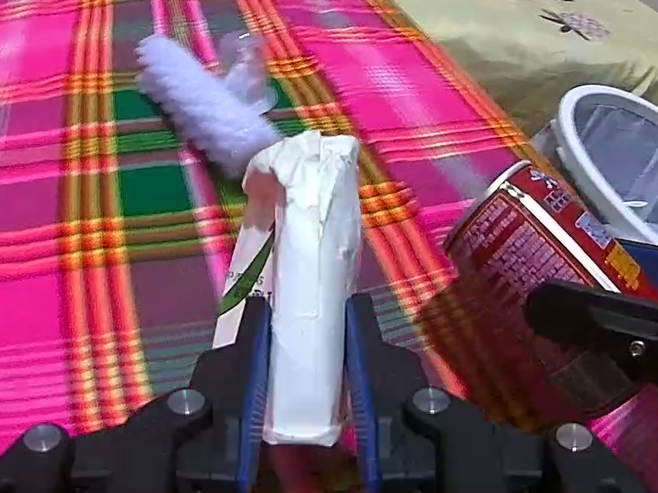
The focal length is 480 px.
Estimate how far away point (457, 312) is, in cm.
19.9
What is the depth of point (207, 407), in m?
0.077
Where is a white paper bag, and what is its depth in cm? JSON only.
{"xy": [301, 235], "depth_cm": 11.7}
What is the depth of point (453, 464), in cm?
6.1
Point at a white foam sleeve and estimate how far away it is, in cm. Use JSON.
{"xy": [206, 113], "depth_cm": 22.7}
